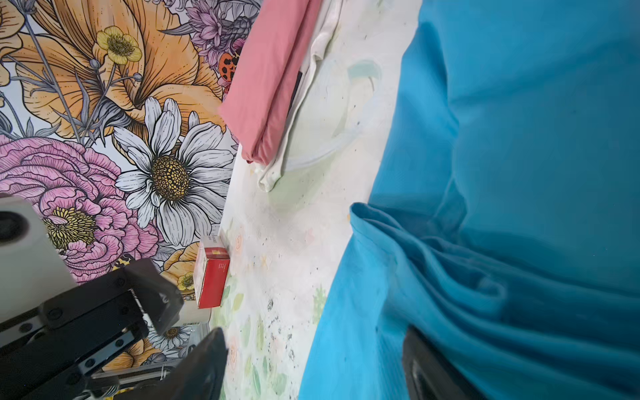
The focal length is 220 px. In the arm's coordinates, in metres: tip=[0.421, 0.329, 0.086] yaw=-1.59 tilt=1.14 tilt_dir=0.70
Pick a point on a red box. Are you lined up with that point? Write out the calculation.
Red box: at (212, 260)
Going straight down, the gripper lands at: (374, 327)
Error right in the image ~ -0.407 m
Error up in the image ~ 0.057 m
Image right, in the arm's axes = (cos(yaw), sin(yaw)) = (cos(-1.59), sin(-1.59)) = (-0.019, -1.000)
Image up, in the arm's axes = (-sin(yaw), cos(yaw)) = (1.000, -0.019)
Move = error right * image right + error up * image up = -0.407 * (-0.019, -1.000) + 0.057 * (1.000, -0.019) = (0.065, 0.406) m
New position = tip + move = (0.421, 0.329) + (0.065, 0.406) = (0.486, 0.735) m
Length of the move = sqrt(0.065**2 + 0.406**2) = 0.411 m
Lined up (within 0.02 m)? 0.411 >= 0.02, so no
